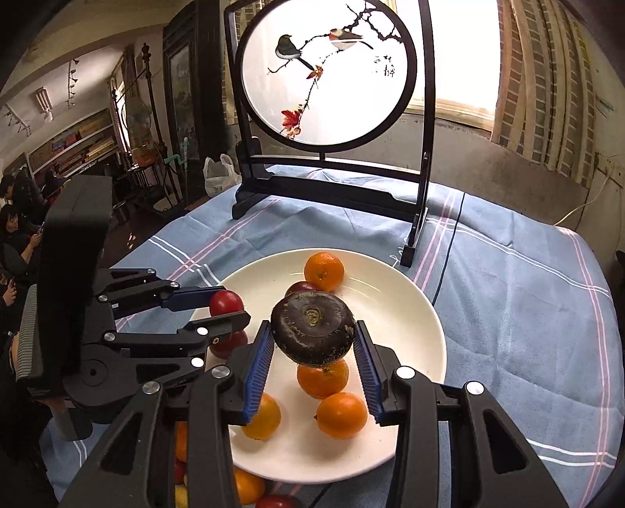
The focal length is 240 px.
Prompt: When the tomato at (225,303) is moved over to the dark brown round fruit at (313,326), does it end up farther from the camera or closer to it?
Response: Closer

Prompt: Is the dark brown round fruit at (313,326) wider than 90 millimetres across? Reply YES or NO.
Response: NO

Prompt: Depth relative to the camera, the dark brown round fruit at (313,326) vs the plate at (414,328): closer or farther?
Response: Closer

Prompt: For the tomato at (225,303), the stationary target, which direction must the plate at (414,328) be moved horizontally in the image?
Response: Left

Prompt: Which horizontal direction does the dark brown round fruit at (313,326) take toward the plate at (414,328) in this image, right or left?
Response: Right

